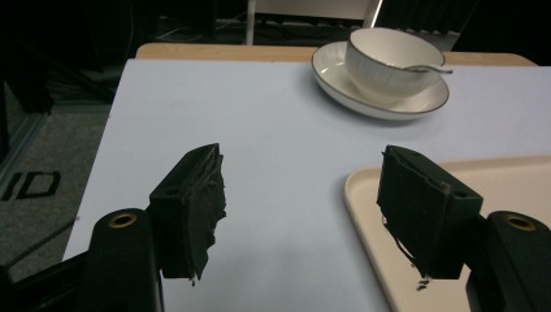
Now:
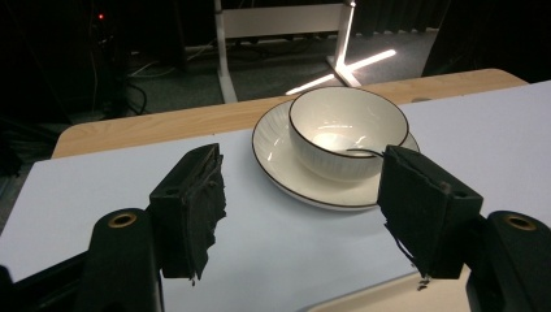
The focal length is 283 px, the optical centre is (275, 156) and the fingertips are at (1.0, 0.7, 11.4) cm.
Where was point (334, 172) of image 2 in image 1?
[382, 85]
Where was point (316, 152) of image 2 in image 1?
[371, 65]
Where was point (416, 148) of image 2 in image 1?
[444, 96]
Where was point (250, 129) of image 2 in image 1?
[302, 62]
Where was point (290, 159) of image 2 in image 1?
[339, 82]
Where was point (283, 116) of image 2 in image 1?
[333, 54]
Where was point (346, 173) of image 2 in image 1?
[392, 87]
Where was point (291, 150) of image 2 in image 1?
[343, 74]
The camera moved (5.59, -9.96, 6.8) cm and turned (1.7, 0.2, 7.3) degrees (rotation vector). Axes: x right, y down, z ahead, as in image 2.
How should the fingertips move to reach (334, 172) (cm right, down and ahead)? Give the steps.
In image 1: (382, 85)
Lens distortion: small
Corrected for the turn = (382, 85) rotated by (-1.7, -0.2, -7.3) degrees = (371, 81)
Parallax in y = 81 − 172 = -91 px
Pixels from centre = 81 − 156 = -75 px
Depth = (focal length × move down − pixels from centre × move ahead) / parallax = (283 × (-9.96) − (-75) × 6.8) / (-91) = (-2818.68 − (-510)) / (-91) = -2308.68 / (-91) = 25.4 cm
Right of the camera = (x − centre x) × depth / focal length = (334 − 275) × 25.4 / 283 = 5.3 cm
Down from the camera = (y − centre y) × depth / focal length = (172 − 156) × 25.4 / 283 = 1.4 cm
Offset = (right, down, depth) − fingertips = (5.3, 1.4, 25.4) − (1.0, 0.7, 11.4) = (4.3, 0.7, 14.0) cm
If I closed now, would that point be between the fingertips? no
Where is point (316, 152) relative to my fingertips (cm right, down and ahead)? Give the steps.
In image 1: (371, 65)
Lens distortion: small
Corrected for the turn = (371, 65) rotated by (-1.7, -0.2, -7.3) degrees = (357, 63)
Parallax in y = 63 − 152 = -89 px
Pixels from centre = 63 − 156 = -93 px
Depth = (focal length × move down − pixels from centre × move ahead) / parallax = (283 × (-9.96) − (-93) × 6.8) / (-89) = (-2818.68 − (-632.4)) / (-89) = -2186.28 / (-89) = 24.6 cm
Right of the camera = (x − centre x) × depth / focal length = (316 − 275) × 24.6 / 283 = 3.6 cm
Down from the camera = (y − centre y) × depth / focal length = (152 − 156) × 24.6 / 283 = -0.3 cm
Offset = (right, down, depth) − fingertips = (3.6, -0.3, 24.6) − (1.0, 0.7, 11.4) = (2.6, -1.0, 13.2) cm
If I closed now, would that point be between the fingertips? no
